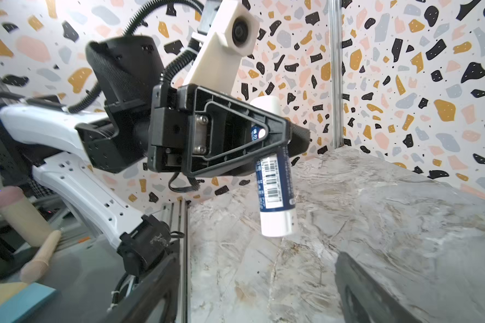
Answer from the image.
[request] What vertical offset, in the gripper frame, lies between the blue-and-white glue stick @ (272, 167) and the gripper's approach axis?
[reply] Go 2.7 centimetres up.
[request] Lateral offset, tool tip to the blue-and-white glue stick @ (272, 167)?
[reply] 1.1 centimetres to the right, approximately.
[request] What's the camera's distance to the blue-and-white glue stick @ (272, 167)?
[reply] Estimated at 12.1 centimetres.
